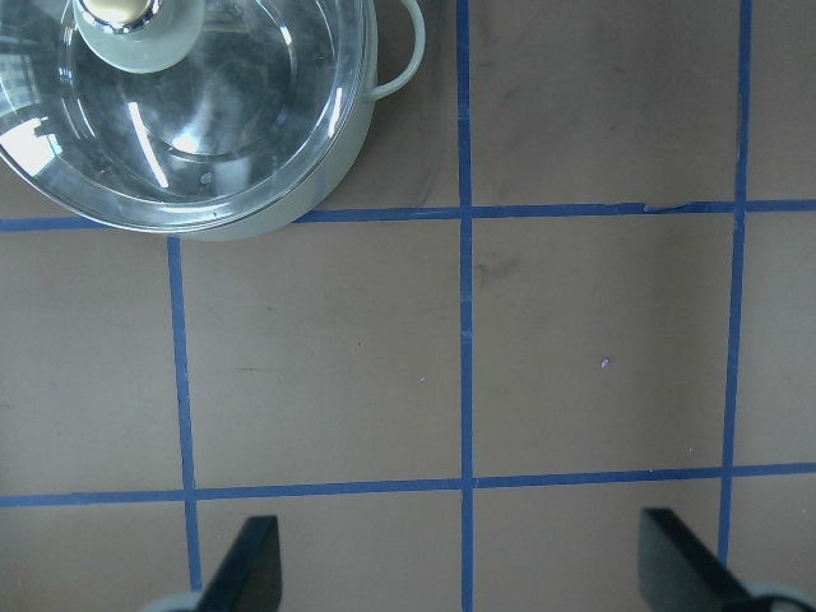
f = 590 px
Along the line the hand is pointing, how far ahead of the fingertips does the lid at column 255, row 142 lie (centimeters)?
23.1 cm
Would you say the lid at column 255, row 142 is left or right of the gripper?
left
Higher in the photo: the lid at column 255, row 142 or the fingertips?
the lid at column 255, row 142
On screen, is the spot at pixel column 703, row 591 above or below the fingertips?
below
